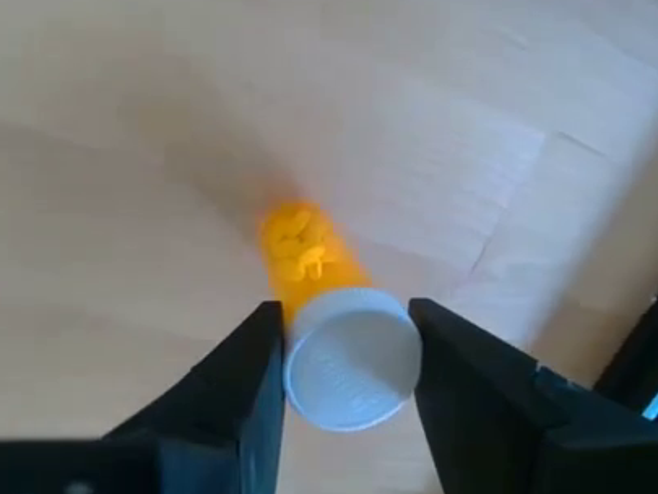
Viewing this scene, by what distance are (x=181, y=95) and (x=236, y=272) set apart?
0.048 meters

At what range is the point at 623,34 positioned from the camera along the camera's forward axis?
13.9cm

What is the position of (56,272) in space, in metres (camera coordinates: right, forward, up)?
(-0.071, 0.131, -0.007)

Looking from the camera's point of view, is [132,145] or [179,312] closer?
[132,145]

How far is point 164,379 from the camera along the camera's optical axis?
0.496ft

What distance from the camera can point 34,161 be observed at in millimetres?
119

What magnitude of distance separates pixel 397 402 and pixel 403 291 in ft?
0.214

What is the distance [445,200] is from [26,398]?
0.131 meters

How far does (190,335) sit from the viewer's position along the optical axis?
0.147 meters

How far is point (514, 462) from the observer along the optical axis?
65 millimetres

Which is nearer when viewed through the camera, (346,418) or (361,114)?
(346,418)

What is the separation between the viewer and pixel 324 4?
0.120 m

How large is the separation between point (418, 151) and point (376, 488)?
0.121m

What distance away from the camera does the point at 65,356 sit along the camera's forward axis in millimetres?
141

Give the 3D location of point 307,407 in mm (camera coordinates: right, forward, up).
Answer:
(-4, 89, -27)

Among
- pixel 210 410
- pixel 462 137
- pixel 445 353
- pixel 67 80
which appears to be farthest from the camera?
pixel 462 137

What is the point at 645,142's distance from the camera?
153 millimetres

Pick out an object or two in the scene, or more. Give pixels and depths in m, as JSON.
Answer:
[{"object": "small orange bottle", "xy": [327, 332], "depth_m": 0.086}]
